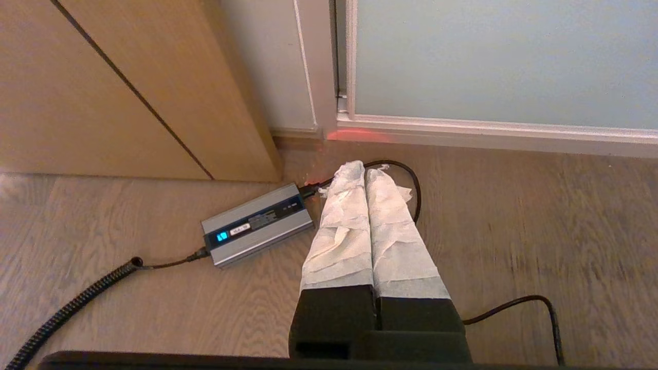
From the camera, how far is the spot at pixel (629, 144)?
0.766 m
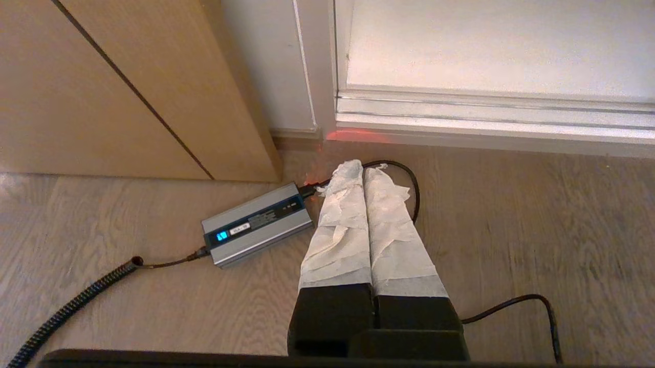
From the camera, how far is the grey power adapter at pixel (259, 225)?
0.731 m
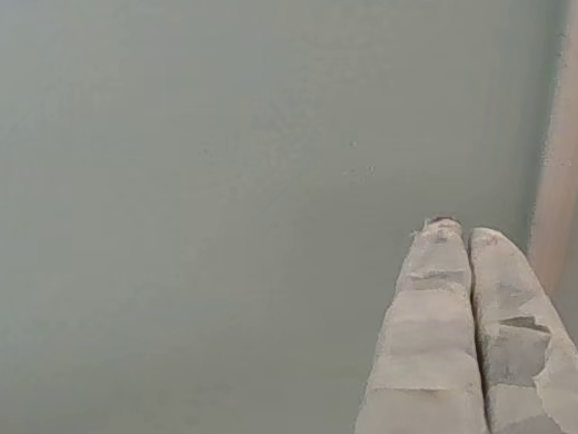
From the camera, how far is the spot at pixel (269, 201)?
0.325 m
